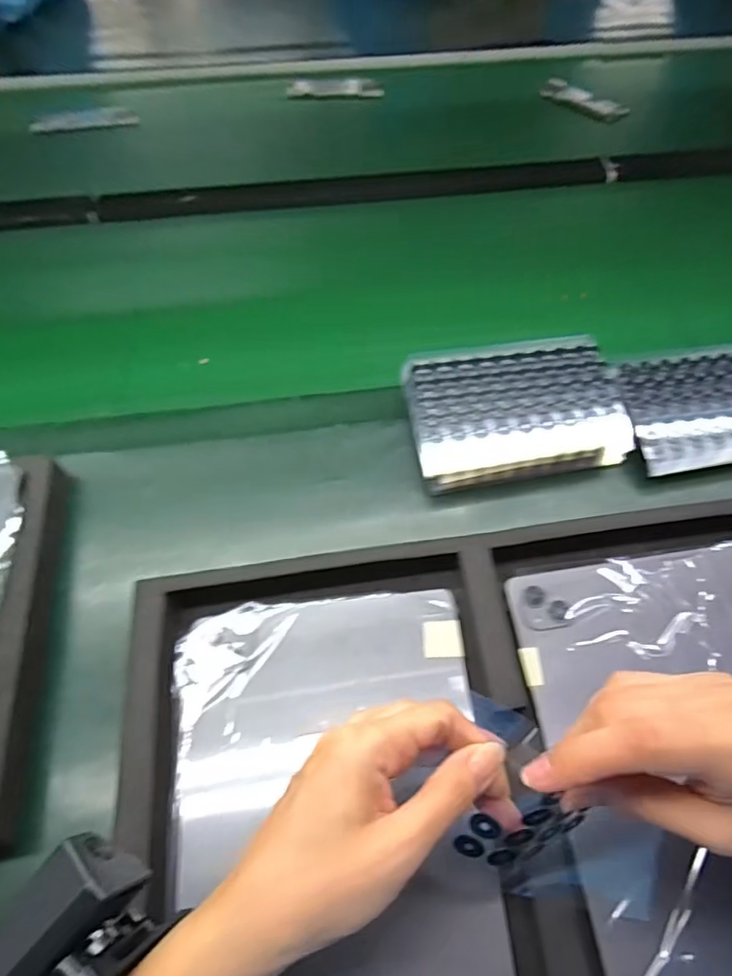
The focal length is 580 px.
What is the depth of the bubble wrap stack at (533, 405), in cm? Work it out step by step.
Edges: (410, 432), (621, 397)
Real span ≈ 16.6 cm
Span in pixels = √((621 - 410)² + (432 - 397)²) = 214 px
Depth = focal length · real span / span in pixels = 580 · 16.6 / 214 = 45.0 cm
